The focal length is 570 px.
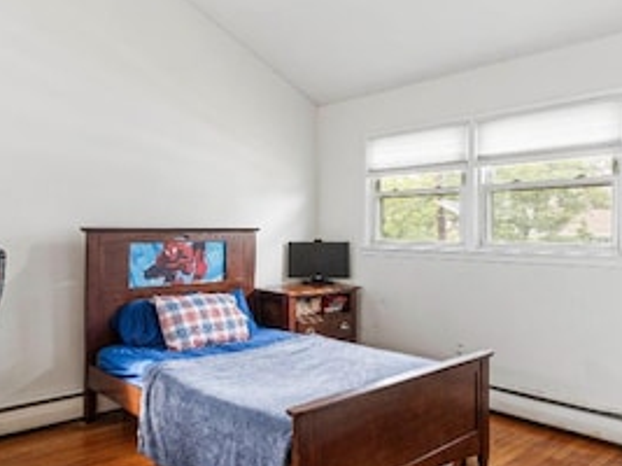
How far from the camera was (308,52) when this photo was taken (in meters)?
4.60

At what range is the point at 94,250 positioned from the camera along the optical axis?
142 inches

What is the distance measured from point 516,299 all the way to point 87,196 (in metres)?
3.01

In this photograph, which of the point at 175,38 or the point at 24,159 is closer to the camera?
the point at 24,159

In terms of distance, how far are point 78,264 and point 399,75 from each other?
2809 millimetres

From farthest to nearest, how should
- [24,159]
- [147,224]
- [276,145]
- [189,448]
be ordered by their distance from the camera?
[276,145] → [147,224] → [24,159] → [189,448]

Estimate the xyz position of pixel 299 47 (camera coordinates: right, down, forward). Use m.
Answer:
(-0.13, -1.45, 4.58)

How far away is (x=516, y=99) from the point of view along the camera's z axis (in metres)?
4.11

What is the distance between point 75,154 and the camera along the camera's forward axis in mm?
3679

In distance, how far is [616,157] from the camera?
3.73 metres

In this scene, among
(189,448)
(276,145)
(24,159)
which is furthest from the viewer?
(276,145)

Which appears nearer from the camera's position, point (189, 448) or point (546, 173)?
point (189, 448)

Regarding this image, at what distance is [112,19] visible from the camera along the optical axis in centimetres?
385

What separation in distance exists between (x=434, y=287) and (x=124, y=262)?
7.69 feet

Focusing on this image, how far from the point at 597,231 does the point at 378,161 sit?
1787mm

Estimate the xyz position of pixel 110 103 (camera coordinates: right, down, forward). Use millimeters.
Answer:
(-1405, -887, 3846)

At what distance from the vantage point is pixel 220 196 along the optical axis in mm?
4559

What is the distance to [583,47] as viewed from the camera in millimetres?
3804

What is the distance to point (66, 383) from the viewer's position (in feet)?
11.8

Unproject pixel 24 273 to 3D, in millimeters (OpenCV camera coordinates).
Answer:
(-1834, 259, 3452)

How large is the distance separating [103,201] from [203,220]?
854 mm

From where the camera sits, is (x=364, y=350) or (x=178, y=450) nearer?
(x=178, y=450)

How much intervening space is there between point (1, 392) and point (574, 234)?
3.76m
